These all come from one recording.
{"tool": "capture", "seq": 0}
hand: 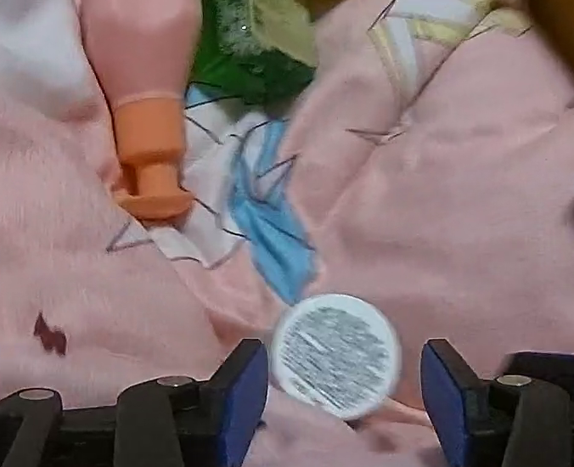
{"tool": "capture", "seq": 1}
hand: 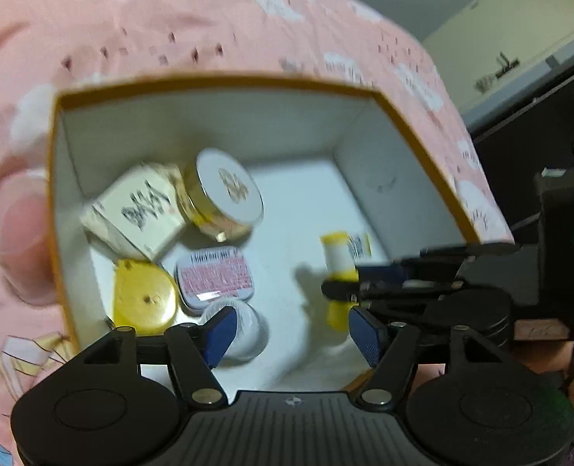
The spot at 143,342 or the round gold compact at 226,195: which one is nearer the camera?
The spot at 143,342
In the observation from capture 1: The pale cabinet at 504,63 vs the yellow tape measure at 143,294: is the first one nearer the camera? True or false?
False
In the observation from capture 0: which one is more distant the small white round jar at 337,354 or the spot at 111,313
The small white round jar at 337,354
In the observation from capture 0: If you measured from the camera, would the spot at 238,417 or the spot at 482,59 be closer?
The spot at 238,417
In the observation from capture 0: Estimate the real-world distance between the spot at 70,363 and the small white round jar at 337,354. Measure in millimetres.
About 83 mm
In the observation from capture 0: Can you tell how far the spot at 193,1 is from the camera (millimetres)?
About 215 mm
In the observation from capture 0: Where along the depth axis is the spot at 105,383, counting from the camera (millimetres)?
About 133 mm
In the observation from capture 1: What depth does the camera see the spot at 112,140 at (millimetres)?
About 177 mm
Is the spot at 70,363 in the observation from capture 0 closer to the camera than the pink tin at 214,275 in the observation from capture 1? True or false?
True
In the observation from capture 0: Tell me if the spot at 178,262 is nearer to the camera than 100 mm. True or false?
False
